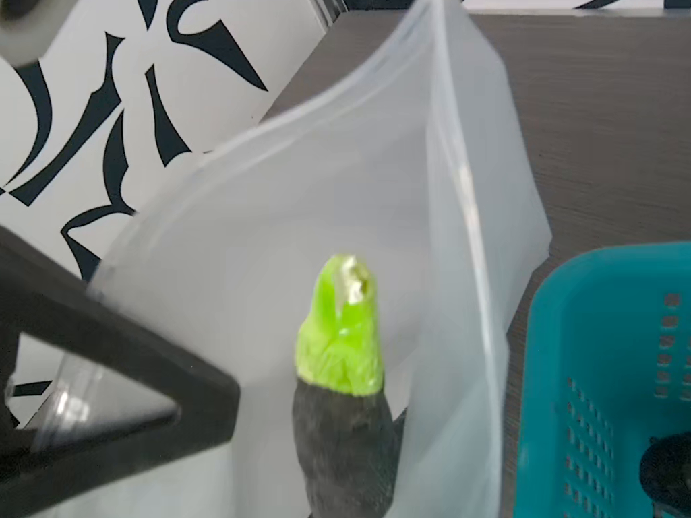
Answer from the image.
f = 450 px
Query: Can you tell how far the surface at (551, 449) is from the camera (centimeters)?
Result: 17.9 centimeters.
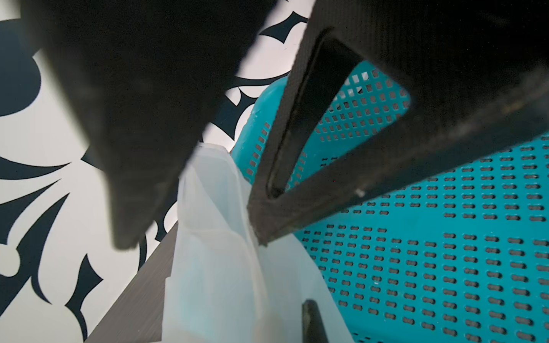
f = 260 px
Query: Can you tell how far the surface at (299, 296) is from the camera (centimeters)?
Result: 9.1 centimeters.
